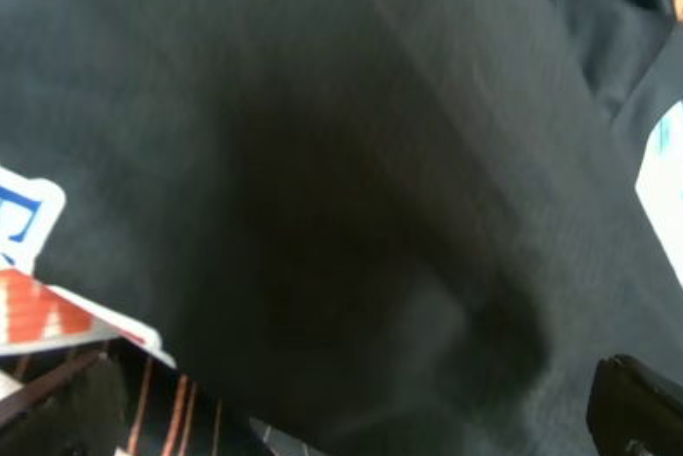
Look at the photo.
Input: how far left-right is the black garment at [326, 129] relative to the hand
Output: Left 0.2 in.
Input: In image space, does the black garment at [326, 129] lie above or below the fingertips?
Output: Above.
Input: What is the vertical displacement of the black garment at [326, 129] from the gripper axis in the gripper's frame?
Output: Up 1.4 in.
